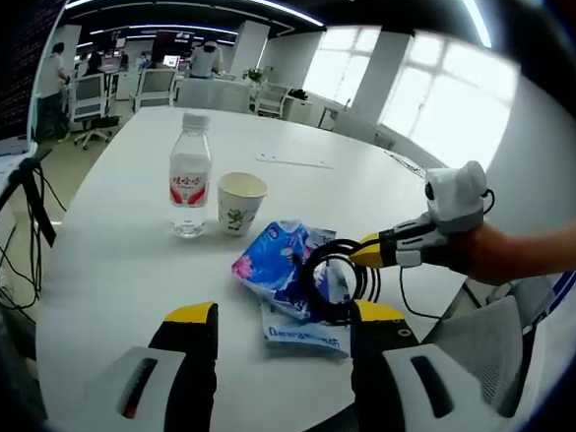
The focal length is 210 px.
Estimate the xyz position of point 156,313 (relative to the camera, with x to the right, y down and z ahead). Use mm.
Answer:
(-145, 108, 177)

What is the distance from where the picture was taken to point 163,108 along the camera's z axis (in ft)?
2.553

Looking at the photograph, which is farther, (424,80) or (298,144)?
(424,80)

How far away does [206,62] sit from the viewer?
6.329ft

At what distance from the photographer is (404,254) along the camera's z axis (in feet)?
0.678

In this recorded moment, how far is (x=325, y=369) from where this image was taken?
0.616 ft

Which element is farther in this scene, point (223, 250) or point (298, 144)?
point (298, 144)

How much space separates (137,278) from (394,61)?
356.4 centimetres

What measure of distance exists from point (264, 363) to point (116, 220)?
293 millimetres

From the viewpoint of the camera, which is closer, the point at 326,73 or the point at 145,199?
the point at 145,199

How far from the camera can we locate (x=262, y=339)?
20.1 cm

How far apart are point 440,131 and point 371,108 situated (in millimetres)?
1181

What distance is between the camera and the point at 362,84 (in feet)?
9.110

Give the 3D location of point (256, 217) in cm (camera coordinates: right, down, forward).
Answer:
(-5.6, 0.3, 36.6)

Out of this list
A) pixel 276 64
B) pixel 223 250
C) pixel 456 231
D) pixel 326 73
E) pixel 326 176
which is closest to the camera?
pixel 456 231

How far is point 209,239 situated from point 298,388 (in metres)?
0.233

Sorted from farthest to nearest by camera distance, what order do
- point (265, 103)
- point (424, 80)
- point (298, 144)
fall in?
point (265, 103)
point (424, 80)
point (298, 144)

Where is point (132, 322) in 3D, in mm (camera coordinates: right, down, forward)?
(-168, 116, 155)

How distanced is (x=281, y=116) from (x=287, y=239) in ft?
11.022

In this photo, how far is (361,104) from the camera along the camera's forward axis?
9.455 feet

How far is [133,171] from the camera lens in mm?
350

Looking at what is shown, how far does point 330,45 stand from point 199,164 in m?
4.828

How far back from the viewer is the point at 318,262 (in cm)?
26.1
